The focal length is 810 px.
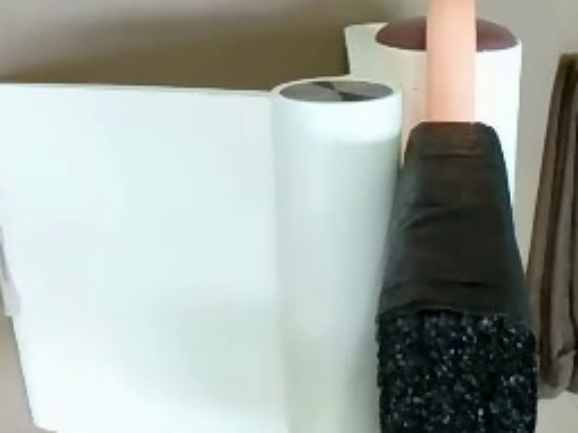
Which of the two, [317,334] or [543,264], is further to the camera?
[543,264]

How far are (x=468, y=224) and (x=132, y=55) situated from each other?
5.20 inches

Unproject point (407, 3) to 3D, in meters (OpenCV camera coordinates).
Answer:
(0.039, -0.072, 0.266)

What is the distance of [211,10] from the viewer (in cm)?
23.0

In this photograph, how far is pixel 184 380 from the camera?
0.664 ft

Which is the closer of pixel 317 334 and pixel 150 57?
pixel 317 334

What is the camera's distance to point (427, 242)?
11.4 cm

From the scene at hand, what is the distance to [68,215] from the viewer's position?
0.201 m

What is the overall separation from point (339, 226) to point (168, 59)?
9.4 cm

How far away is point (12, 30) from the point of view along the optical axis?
0.660 feet

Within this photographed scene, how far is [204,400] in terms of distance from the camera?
0.663 feet

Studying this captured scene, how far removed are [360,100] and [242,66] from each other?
0.094 meters

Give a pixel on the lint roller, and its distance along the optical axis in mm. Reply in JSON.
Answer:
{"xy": [335, 325], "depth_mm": 165}

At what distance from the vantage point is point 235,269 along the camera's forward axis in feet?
0.605

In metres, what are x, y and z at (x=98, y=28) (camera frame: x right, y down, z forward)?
(-0.052, -0.051, 0.213)

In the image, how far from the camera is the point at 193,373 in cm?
20.0

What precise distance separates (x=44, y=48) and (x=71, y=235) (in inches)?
1.98
